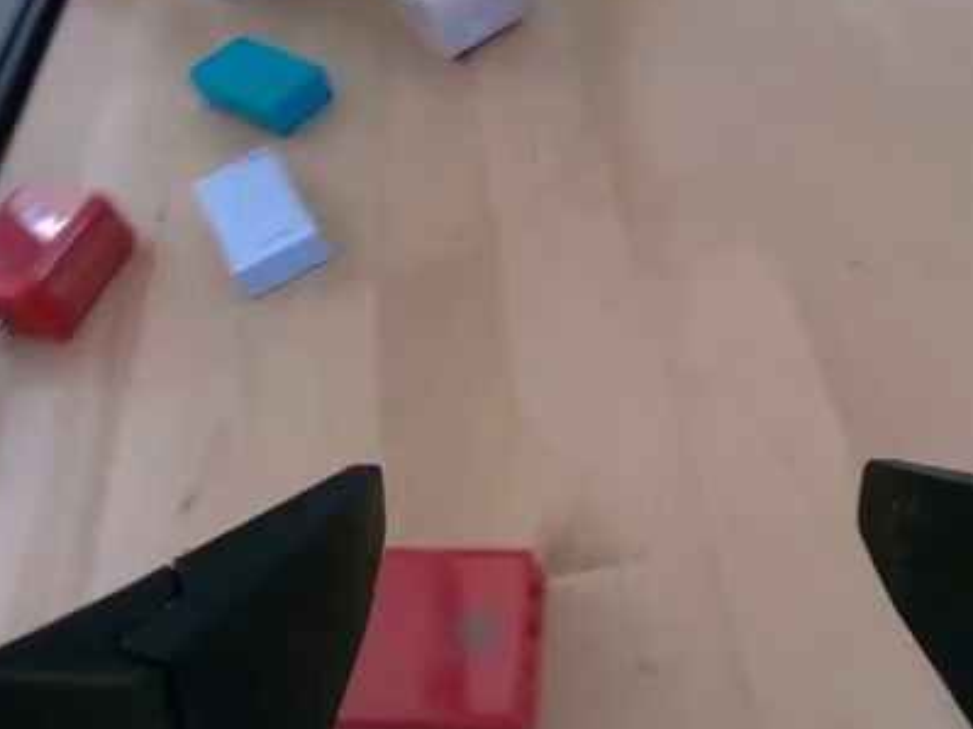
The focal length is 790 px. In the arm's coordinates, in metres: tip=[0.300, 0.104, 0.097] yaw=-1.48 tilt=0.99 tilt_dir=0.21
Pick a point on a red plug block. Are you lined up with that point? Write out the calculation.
Red plug block: at (28, 279)
Going straight down, the gripper lands at: (678, 695)
Gap right in the image: about -0.223 m
Gap up in the image: about 0.143 m
Image right, in the arm's axes = (cos(yaw), sin(yaw)) = (cos(-1.48), sin(-1.48)) = (0.091, -0.996)
Image up, in the arm's axes = (-sin(yaw), cos(yaw)) = (0.996, 0.091)
Move = gap right * image right + gap up * image up = -0.223 * (0.091, -0.996) + 0.143 * (0.996, 0.091) = (0.122, 0.235) m
Goal = tip + move = (0.300, 0.104) + (0.122, 0.235) = (0.422, 0.339) m
Length of the move = sqrt(0.122^2 + 0.235^2) = 0.265 m
Lined up (within 0.02 m)? 0.265 >= 0.02, so no
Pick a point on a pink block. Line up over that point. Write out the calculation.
Pink block: at (466, 1)
Going straight down, the gripper lands at: (678, 695)
Gap right in the image: about -0.069 m
Gap up in the image: about 0.290 m
Image right, in the arm's axes = (cos(yaw), sin(yaw)) = (cos(-1.48), sin(-1.48)) = (0.091, -0.996)
Image up, in the arm's axes = (-sin(yaw), cos(yaw)) = (0.996, 0.091)
Move = gap right * image right + gap up * image up = -0.069 * (0.091, -0.996) + 0.290 * (0.996, 0.091) = (0.283, 0.095) m
Goal = tip + move = (0.300, 0.104) + (0.283, 0.095) = (0.583, 0.199) m
Length of the move = sqrt(0.283^2 + 0.095^2) = 0.299 m
Lined up already (within 0.02 m)? 0.299 >= 0.02, so no
